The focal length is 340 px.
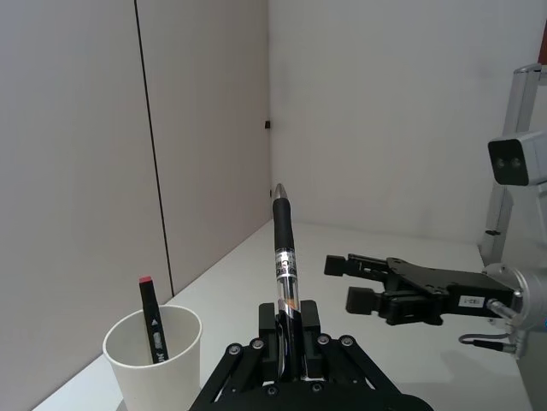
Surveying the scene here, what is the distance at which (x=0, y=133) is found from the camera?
313 mm

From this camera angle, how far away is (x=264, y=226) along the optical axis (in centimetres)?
87.3

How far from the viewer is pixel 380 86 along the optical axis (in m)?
0.717

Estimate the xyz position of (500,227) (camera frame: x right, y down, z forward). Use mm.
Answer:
(472, 56, 699)

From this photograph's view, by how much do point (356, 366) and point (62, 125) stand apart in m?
0.384

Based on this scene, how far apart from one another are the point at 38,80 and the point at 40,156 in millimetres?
76

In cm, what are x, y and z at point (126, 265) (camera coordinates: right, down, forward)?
(-20.8, 9.1, 47.1)

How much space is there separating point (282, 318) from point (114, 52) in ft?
1.337

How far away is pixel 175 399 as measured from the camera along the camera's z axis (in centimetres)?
30.4

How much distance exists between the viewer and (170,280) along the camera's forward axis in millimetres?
563

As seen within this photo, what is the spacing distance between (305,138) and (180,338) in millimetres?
573

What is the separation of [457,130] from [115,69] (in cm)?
63.5

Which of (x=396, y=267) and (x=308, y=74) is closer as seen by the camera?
(x=396, y=267)

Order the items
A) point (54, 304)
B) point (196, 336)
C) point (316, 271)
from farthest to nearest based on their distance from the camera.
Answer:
point (316, 271), point (54, 304), point (196, 336)

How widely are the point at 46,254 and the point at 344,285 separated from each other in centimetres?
45.2

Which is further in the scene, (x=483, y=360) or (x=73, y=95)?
(x=483, y=360)

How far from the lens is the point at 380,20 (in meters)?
0.681

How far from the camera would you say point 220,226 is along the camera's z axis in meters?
0.691

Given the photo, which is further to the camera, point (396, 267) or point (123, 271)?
point (123, 271)

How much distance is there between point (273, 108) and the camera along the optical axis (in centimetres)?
82.4

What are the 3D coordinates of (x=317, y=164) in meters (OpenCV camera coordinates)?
(0.104, -0.087, 0.823)

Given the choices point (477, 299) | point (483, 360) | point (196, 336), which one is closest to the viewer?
point (477, 299)

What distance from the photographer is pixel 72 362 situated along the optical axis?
0.403m
